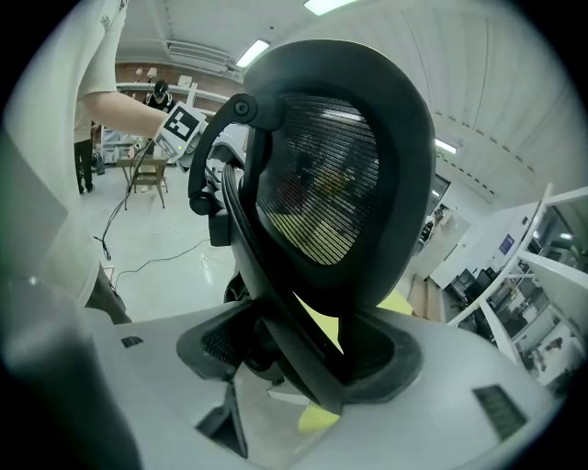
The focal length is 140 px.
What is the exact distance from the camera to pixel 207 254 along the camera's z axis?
4.196 feet

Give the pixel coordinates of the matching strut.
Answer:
(277, 304)

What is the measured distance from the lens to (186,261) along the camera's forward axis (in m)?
1.11

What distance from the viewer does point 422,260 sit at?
2793mm

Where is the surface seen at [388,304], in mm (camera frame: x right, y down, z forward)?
(422, 312, 521)

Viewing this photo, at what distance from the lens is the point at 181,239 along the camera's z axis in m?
1.27

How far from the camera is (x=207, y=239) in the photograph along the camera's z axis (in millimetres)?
1435

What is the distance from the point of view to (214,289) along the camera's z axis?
104.5 cm

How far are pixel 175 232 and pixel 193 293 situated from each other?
0.82 meters

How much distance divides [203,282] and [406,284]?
3493mm

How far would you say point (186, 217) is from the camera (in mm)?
1573

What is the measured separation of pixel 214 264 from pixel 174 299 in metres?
0.49

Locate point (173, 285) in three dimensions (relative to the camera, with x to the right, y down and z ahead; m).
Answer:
(-0.990, 0.407, 0.886)

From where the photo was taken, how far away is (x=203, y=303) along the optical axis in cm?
92.0
